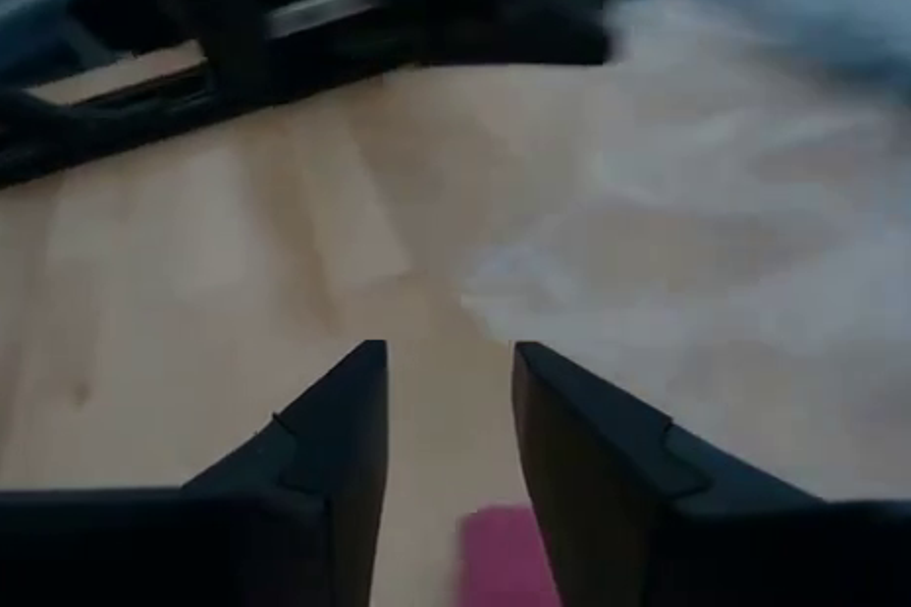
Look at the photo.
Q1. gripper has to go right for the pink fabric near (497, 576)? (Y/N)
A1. Y

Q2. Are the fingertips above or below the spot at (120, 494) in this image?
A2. In the image, the fingertips are above the spot at (120, 494).

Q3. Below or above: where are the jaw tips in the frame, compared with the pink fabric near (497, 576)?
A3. The jaw tips appear above the pink fabric near (497, 576) in the frame.

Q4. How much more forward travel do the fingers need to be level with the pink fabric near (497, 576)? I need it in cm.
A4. The forward distance from the fingertips along the gripper's pointing direction to the pink fabric near (497, 576) is 6 centimeters.

